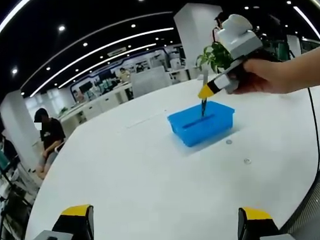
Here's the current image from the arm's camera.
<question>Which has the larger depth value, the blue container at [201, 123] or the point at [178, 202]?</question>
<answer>the blue container at [201, 123]</answer>
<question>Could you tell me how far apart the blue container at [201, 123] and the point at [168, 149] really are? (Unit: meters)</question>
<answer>about 0.11m</answer>
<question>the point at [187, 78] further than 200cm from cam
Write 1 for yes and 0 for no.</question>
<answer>1</answer>
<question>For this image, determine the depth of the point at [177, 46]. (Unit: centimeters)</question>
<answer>about 472cm</answer>
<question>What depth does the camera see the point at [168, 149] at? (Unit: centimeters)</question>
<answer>about 36cm</answer>
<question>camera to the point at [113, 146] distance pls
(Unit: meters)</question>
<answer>about 0.47m</answer>
